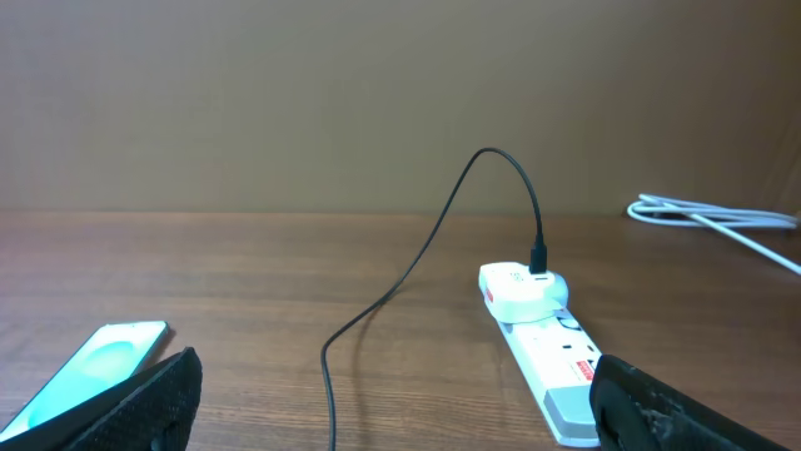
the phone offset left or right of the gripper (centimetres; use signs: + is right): -26.3
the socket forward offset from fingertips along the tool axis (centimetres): 18.6
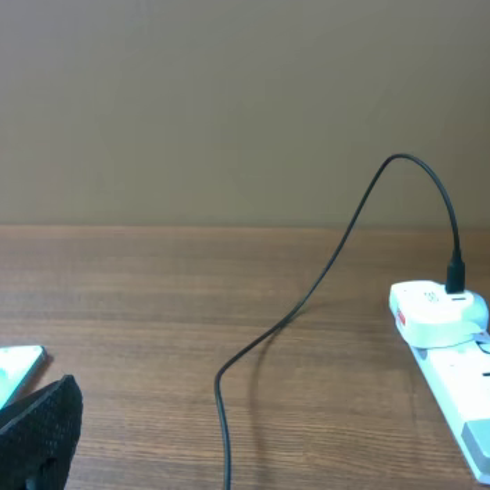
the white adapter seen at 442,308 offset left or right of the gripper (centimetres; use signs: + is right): 11.3
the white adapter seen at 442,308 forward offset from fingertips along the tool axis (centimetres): 23.2
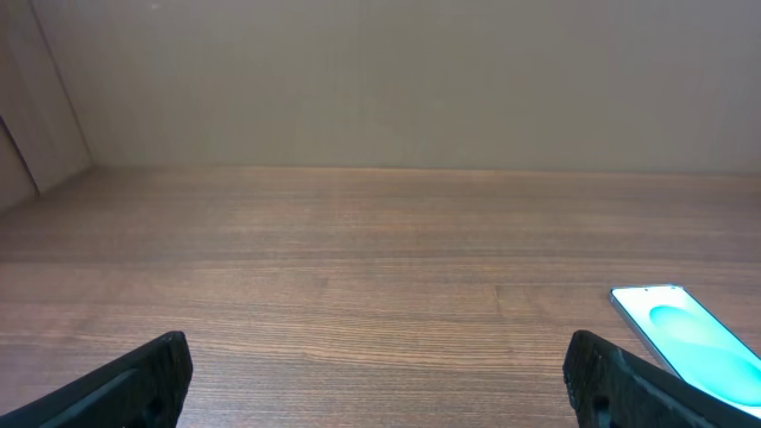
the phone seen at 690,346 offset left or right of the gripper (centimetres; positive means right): 24.2
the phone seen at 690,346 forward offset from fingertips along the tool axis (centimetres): 15.2
